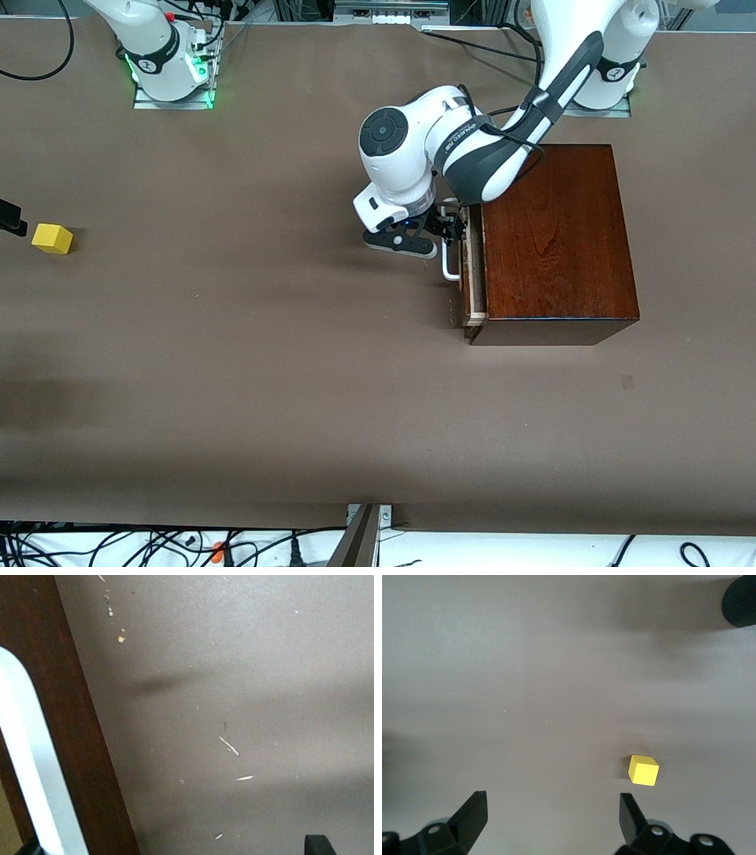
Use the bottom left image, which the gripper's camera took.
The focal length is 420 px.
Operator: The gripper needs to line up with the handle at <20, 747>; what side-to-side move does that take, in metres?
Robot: 0.050 m to the left
